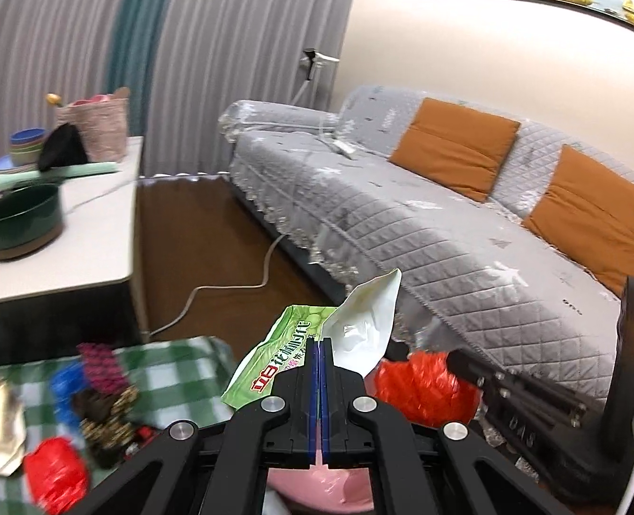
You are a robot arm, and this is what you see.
Query: Am I right that the point at 129,60 is closer to the camera than the point at 369,79, or not? True or false?
Result: True
Query: Let me know the depth of the point at 495,99.
Result: Maybe 1.02 m.
Query: I'm trying to figure out if the point at 386,63 or the point at 160,297 is closer to the camera. Which?
Result: It looks like the point at 160,297 is nearer.
Query: Camera distance of the point at 319,138?
Result: It's about 1.54 m away.
Query: How long would a straight line from the point at 129,60 to the point at 386,63 be?
Result: I get 1.65 m.
Query: Give me the depth of the point at 219,162.
Result: About 2.02 m.
